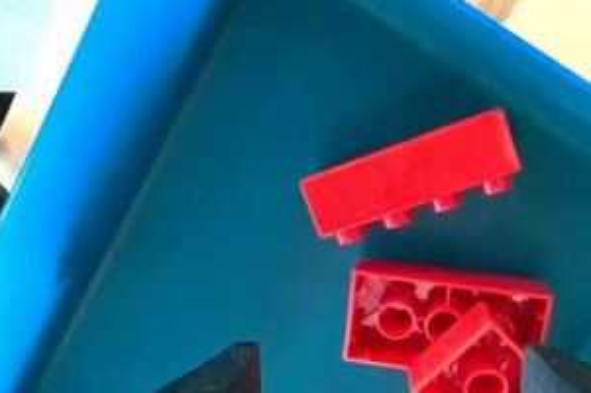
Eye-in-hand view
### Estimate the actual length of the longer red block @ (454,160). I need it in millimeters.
Looks like 65 mm.

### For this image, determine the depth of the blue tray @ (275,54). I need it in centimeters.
The blue tray @ (275,54) sits about 22.3 cm away.

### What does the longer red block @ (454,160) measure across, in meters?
Something like 0.019 m.

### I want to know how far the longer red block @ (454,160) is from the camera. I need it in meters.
0.188 m.

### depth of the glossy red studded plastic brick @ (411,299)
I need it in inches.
Maybe 8.3 in.

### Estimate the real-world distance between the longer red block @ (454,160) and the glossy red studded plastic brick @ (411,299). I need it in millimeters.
roughly 49 mm

